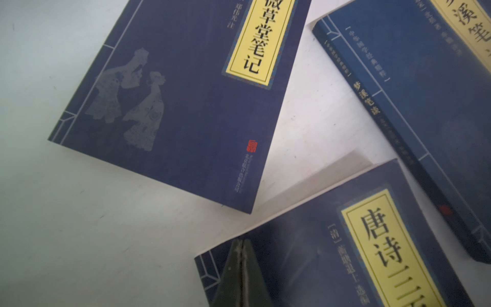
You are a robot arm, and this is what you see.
Prompt: Seen through the back of a slide of this image, which side holds the pale line drawing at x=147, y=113, left or right?
(A) right (B) left
Response: A

Prompt: If the robot's rightward approach in the camera view was meant to end in line with the book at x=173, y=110, which error did it make, stopped short or overshot?
(A) overshot (B) stopped short
Response: A

